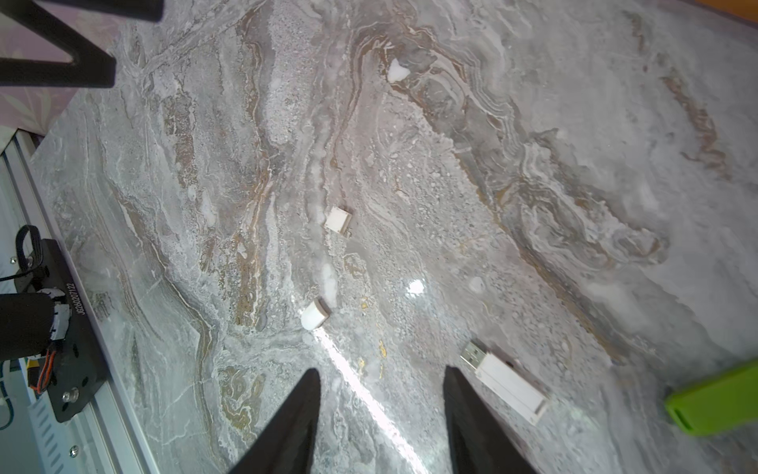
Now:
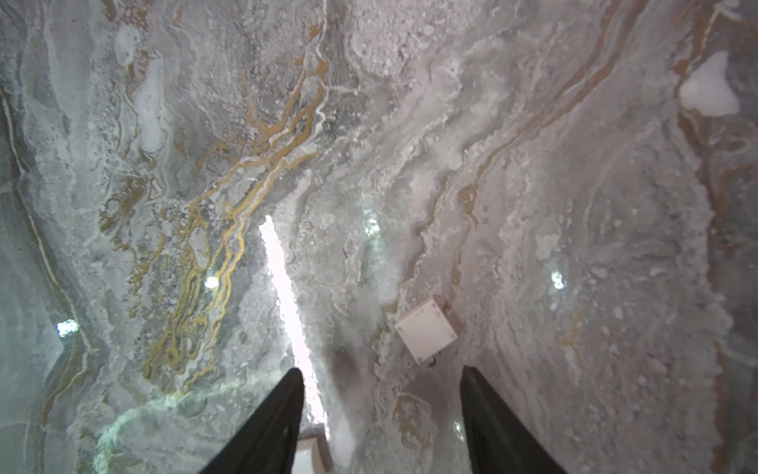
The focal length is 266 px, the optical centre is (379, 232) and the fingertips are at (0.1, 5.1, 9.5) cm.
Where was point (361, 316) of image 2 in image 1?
[315, 234]
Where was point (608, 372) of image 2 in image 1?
[419, 190]
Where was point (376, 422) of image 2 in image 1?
[340, 276]
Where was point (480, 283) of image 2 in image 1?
[353, 190]
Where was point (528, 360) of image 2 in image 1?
[386, 207]
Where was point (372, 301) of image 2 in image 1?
[316, 225]
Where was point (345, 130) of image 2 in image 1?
[280, 169]
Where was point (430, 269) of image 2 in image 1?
[332, 197]
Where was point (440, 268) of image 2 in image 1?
[336, 195]
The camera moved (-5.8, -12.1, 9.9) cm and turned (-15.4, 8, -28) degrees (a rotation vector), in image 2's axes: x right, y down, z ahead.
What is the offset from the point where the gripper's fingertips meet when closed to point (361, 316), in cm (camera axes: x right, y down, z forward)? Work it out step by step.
Match in image 1: (315, 234)
Lens distortion: small
With the camera's turn undone = (315, 234) rotated by (15.4, -8, 28) degrees = (297, 119)
Parallax in y = 119 - 316 = -197 px
Pixels from centre = 119 - 232 = -113 px
Depth = (focal length * move down - pixels from centre * move ahead) / parallax = (266 * (-12.1) - (-113) * 9.9) / (-197) = (-3218.6 - (-1118.7)) / (-197) = -2099.9 / (-197) = 10.7 cm
Right of the camera: about -0.7 cm
Down from the camera: about 3.1 cm
From the fingertips = (right, down, depth) - fingertips = (-0.7, 3.1, 10.7) - (0.1, 5.1, 9.5) = (-0.8, -2.0, 1.2) cm
Between the fingers? no
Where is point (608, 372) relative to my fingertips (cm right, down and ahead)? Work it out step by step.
Match in image 1: (419, 190)
Lens distortion: small
With the camera's turn undone = (419, 190) rotated by (15.4, -8, 28) degrees = (418, 133)
Parallax in y = 133 - 372 = -239 px
Pixels from centre = 133 - 232 = -99 px
Depth = (focal length * move down - pixels from centre * move ahead) / parallax = (266 * (-12.1) - (-99) * 9.9) / (-239) = (-3218.6 - (-980.1)) / (-239) = -2238.5 / (-239) = 9.4 cm
Right of the camera: about 8.1 cm
Down from the camera: about 4.6 cm
From the fingertips = (right, down, depth) - fingertips = (8.1, 4.6, 9.4) - (0.1, 5.1, 9.5) = (8.0, -0.5, -0.1) cm
Between the fingers? no
